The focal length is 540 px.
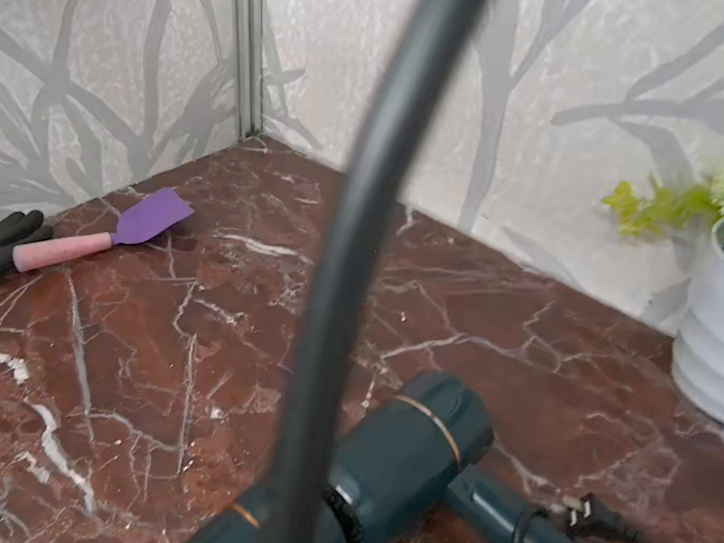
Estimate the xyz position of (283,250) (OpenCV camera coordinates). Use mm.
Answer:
(-90, -21, 598)

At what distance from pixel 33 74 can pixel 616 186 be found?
0.634 meters

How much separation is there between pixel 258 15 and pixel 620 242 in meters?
0.541

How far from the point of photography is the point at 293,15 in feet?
2.475

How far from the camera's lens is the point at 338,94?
2.481 ft

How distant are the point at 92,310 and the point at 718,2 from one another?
0.562 m

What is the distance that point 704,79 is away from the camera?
0.510m

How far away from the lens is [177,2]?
71.5 centimetres

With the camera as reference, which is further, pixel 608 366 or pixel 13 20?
pixel 13 20

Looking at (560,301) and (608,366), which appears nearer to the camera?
(608,366)

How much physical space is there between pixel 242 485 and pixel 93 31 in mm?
564

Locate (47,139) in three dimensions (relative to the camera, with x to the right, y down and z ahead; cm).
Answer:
(-40.8, -16.3, 64.7)

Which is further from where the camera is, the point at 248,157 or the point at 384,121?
the point at 248,157

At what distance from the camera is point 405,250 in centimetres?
62.0

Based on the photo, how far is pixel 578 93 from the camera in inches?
22.48

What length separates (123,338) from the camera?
46.5cm

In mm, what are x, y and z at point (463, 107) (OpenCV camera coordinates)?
(102, -165, 648)

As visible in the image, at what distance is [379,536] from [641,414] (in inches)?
10.22

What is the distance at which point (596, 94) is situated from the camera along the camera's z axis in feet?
1.842

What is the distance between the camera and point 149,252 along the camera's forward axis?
0.569 m

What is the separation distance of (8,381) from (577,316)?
20.39 inches

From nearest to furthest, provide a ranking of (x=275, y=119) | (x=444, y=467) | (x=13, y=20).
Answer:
(x=444, y=467) < (x=13, y=20) < (x=275, y=119)

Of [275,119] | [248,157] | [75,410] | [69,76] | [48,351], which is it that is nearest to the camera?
[75,410]
